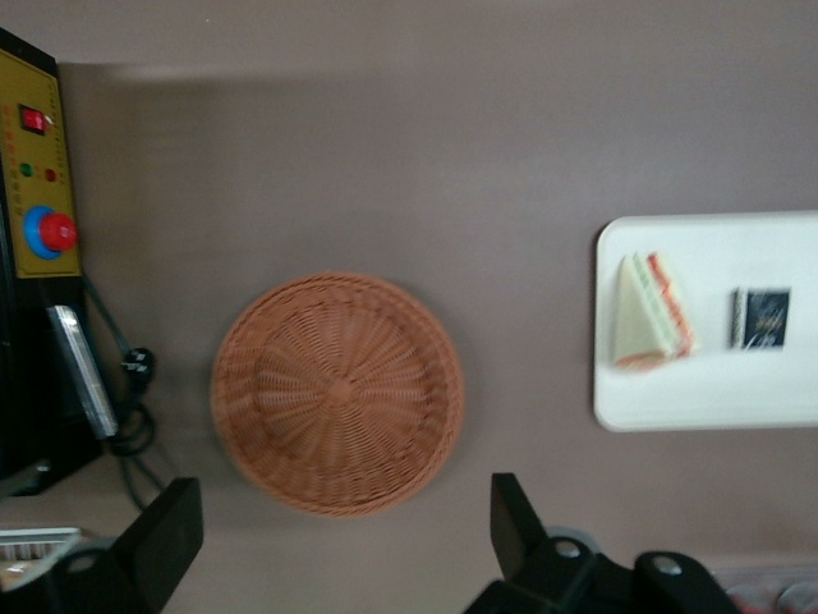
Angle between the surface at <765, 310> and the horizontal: 10 degrees
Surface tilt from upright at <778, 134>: 90 degrees
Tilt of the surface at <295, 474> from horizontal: 48 degrees
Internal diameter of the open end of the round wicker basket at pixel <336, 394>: 11 inches
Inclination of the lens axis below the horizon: 84 degrees
